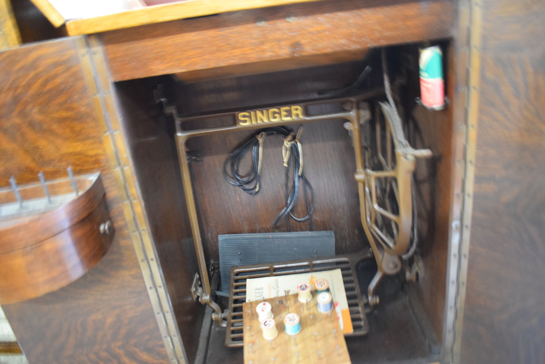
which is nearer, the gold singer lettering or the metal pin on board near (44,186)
The metal pin on board.
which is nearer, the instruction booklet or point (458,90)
Point (458,90).
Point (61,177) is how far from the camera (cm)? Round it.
87 cm.
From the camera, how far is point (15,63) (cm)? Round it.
81 cm.
